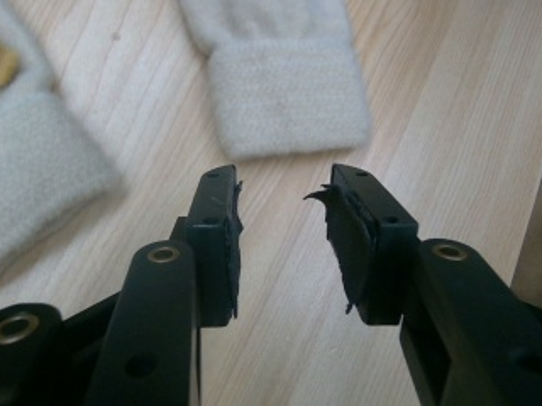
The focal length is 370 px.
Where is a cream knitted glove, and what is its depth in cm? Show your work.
Pixel: (285, 73)
Edges: (211, 80), (355, 64)
Size in the image = √((355 − 211)² + (80 − 64)²) = 145 px
Real size ≈ 7.3 cm
Depth = focal length × real size ÷ size in the image = 370 × 7.3 ÷ 145 = 18.6 cm
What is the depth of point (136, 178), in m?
0.17
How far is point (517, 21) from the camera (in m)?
0.22
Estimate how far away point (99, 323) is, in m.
0.07
